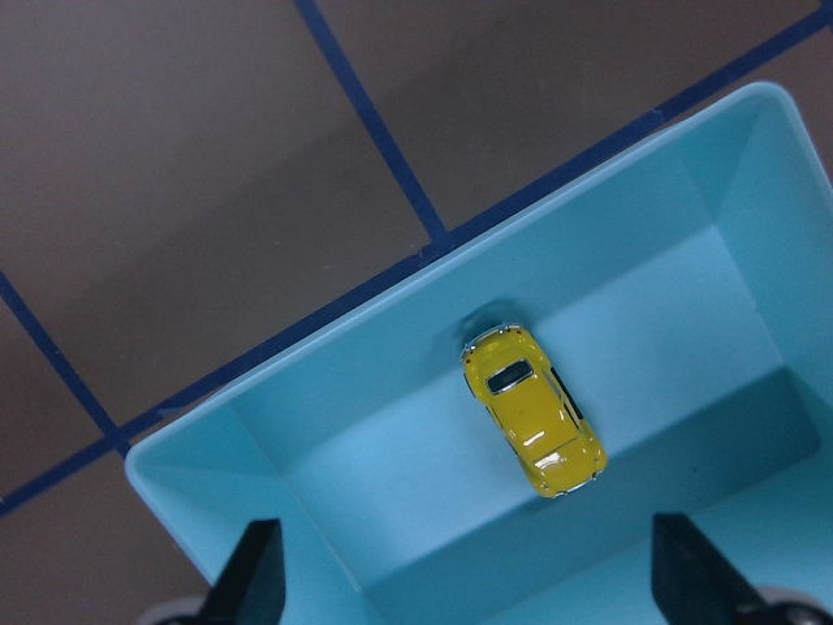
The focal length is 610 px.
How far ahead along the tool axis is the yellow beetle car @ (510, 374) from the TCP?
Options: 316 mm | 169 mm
169 mm
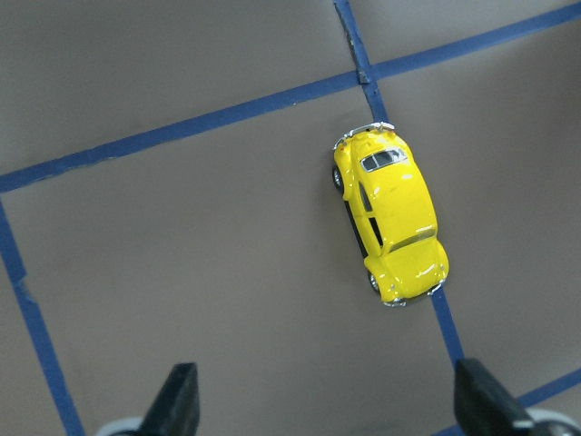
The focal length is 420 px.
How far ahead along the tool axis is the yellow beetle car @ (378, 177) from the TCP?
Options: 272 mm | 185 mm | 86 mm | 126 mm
86 mm
